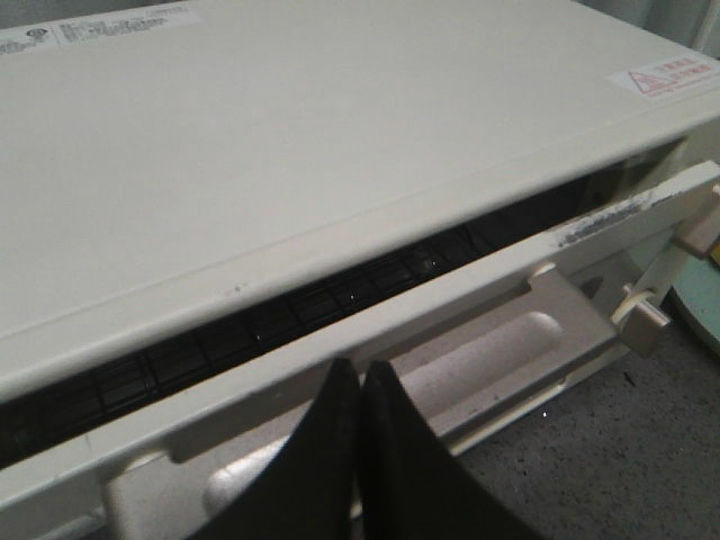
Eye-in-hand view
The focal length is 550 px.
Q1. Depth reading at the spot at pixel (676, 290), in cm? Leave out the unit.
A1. 38.4

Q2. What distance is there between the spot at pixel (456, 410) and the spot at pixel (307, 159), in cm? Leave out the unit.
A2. 8.7

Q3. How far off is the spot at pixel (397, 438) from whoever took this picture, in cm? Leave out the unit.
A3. 8.3

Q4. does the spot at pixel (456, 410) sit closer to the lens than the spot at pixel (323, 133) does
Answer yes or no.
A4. yes

